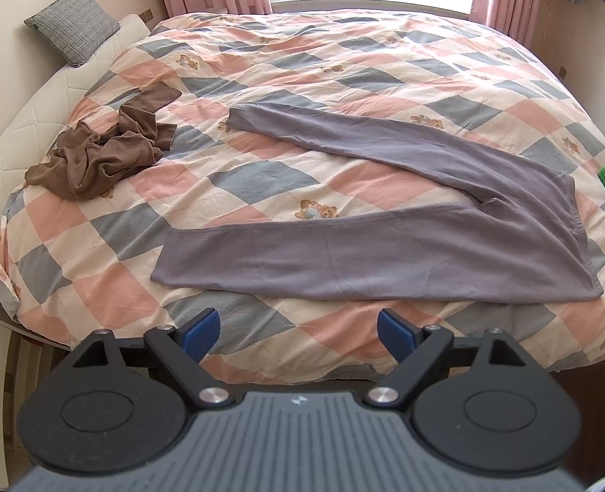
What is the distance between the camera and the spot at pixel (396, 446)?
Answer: 0.044m
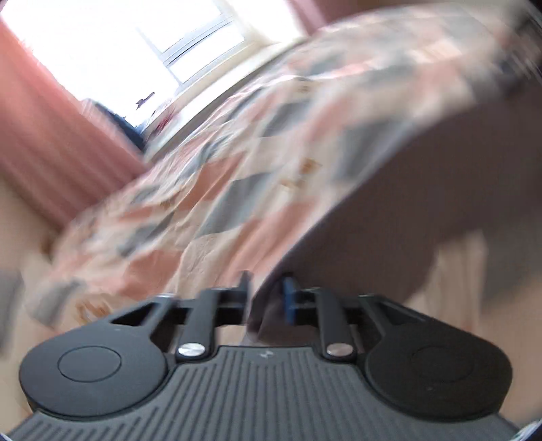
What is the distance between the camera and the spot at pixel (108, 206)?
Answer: 0.741m
